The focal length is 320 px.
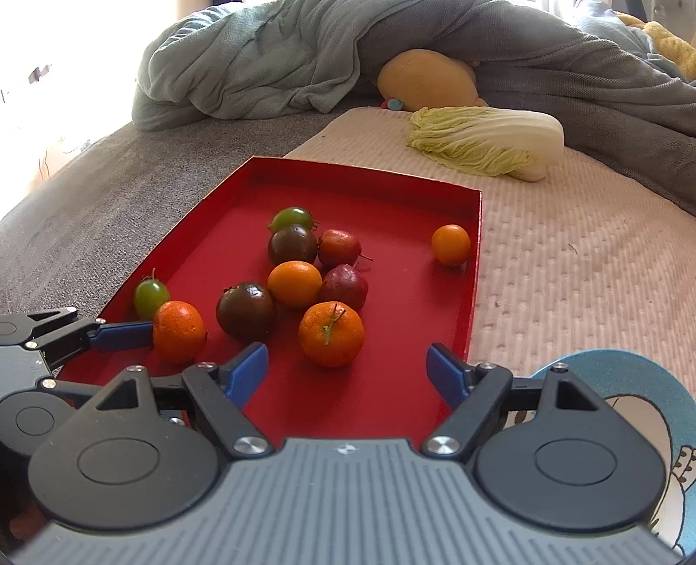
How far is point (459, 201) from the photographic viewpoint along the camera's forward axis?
279 mm

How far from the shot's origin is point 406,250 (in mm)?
263

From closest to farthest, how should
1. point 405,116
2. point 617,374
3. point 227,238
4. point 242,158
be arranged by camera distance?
point 617,374 → point 227,238 → point 242,158 → point 405,116

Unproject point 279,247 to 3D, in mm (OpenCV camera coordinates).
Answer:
(-48, -19, 234)

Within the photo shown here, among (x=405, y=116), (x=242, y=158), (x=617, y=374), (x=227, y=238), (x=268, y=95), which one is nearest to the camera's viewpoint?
(x=617, y=374)

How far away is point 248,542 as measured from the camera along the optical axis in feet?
0.10

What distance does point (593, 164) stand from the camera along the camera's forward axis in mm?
376

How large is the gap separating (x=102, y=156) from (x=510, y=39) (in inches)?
34.29

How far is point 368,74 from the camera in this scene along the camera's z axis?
50.9cm

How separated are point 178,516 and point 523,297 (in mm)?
250

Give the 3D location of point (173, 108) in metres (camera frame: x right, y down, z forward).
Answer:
(-0.371, -0.353, 0.566)

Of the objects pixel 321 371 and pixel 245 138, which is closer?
pixel 321 371

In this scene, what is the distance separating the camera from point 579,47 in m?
0.33

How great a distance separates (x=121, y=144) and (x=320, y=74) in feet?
1.63

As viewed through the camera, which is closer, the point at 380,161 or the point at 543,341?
the point at 543,341

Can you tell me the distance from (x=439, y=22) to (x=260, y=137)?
36.7cm

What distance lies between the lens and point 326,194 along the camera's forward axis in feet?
1.06

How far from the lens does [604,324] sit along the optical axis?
0.20 meters

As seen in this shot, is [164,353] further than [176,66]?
No

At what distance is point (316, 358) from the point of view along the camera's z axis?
0.603ft

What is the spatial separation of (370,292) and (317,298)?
42 mm

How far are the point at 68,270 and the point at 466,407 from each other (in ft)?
1.36

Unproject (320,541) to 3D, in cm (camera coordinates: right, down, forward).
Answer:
(-0.4, 3.8, 3.4)
